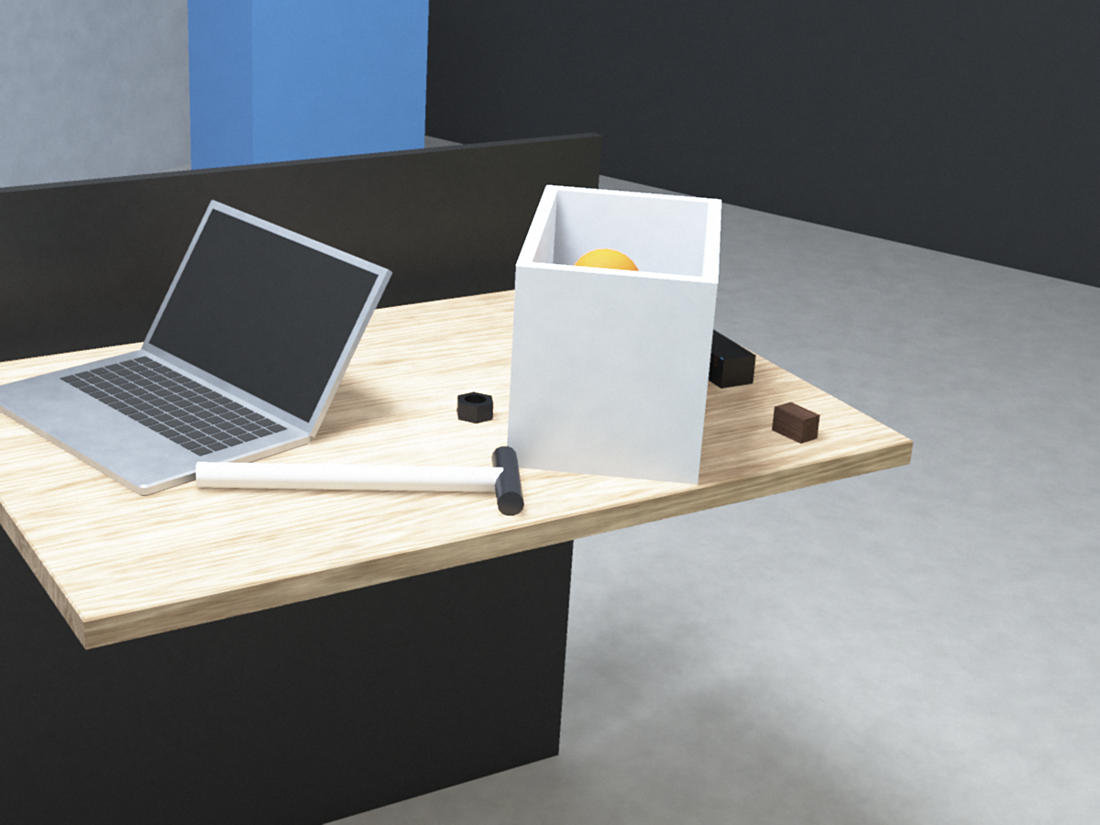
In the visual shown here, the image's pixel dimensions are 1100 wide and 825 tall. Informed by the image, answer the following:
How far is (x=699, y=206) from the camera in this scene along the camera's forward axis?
202.8cm

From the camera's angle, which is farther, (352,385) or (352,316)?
(352,385)

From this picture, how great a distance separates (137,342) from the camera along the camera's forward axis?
2.203m

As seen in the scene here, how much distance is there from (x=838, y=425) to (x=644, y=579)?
4.694ft

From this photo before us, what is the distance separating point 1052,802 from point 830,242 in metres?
2.924

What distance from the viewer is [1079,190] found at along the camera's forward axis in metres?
5.176

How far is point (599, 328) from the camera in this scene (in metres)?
1.791

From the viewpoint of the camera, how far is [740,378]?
210.3 cm

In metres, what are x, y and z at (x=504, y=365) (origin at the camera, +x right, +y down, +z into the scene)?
(-0.054, -0.056, 2.126)

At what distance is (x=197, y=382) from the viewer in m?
1.988

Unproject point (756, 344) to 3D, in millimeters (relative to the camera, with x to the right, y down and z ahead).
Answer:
(535, -177, 4628)

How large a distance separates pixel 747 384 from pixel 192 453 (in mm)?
670

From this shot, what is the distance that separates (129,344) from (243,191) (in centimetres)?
23.5

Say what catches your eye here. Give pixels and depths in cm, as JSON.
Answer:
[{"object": "hammer", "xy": [376, 478], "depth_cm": 177.4}, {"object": "nut", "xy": [475, 407], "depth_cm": 195.2}]

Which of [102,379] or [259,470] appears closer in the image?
[259,470]

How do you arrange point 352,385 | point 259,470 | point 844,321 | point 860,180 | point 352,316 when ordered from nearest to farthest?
point 259,470 < point 352,316 < point 352,385 < point 844,321 < point 860,180

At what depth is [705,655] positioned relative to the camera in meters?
3.155

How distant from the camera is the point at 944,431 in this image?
416.3cm
